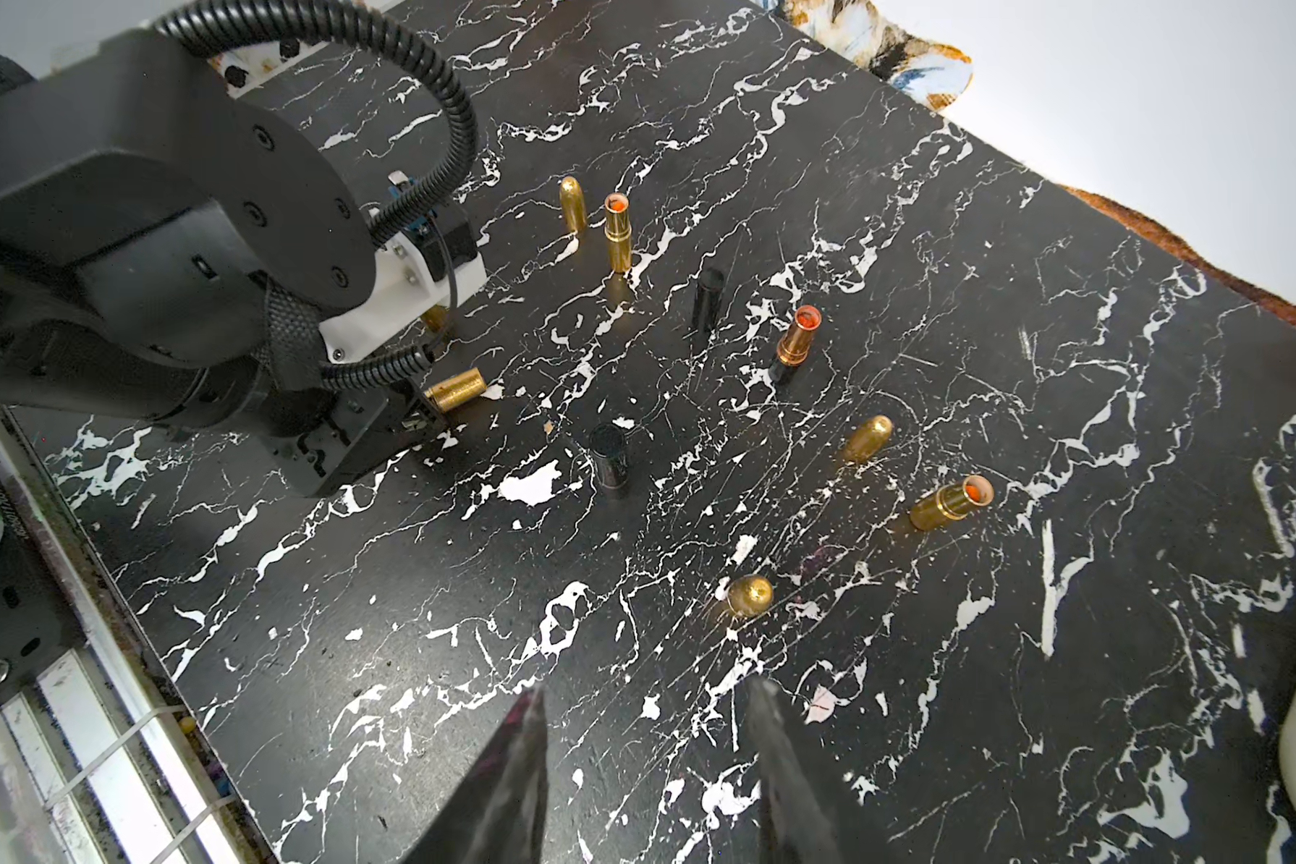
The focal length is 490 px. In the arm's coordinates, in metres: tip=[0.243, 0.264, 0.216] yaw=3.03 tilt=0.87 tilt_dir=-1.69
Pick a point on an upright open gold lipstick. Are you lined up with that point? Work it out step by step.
Upright open gold lipstick: at (618, 229)
Going straight down, the gripper lands at: (652, 676)
Error right in the picture ~ -0.029 m
Error up in the picture ~ 0.273 m
Picture right, in the arm's axes = (cos(yaw), sin(yaw)) = (cos(3.03), sin(3.03)) = (-0.994, 0.111)
Picture up, in the arm's axes = (-sin(yaw), cos(yaw)) = (-0.111, -0.994)
Move = error right * picture right + error up * picture up = -0.029 * (-0.994, 0.111) + 0.273 * (-0.111, -0.994) = (-0.001, -0.275) m
Goal = tip + move = (0.243, 0.264) + (-0.001, -0.275) = (0.242, -0.011) m
Length of the move = sqrt((-0.001)**2 + (-0.275)**2) = 0.275 m
Lined up (within 0.02 m)? 0.275 >= 0.02, so no
